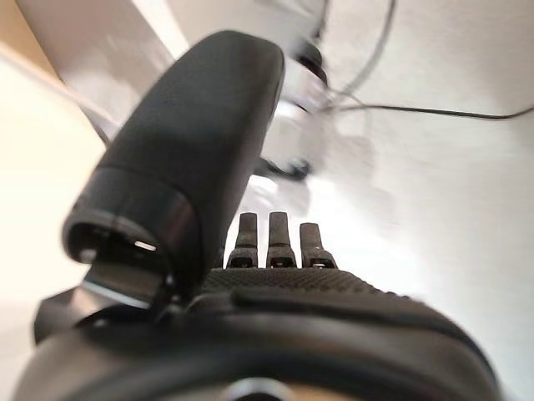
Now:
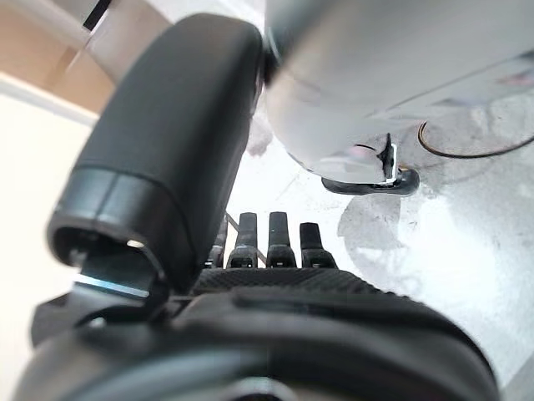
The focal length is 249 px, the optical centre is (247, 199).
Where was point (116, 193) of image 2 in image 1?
moved
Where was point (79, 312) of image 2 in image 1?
moved
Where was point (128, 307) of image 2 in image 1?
on the gripper
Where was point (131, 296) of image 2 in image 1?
moved
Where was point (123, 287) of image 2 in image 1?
moved
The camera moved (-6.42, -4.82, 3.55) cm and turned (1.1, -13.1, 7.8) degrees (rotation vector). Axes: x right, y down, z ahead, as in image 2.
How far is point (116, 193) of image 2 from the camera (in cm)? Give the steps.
In image 1: it moved, so can't triangulate
Depth ≈ 4.7 cm
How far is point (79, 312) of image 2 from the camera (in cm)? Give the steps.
In image 1: it moved, so can't triangulate
Depth ≈ 5.0 cm
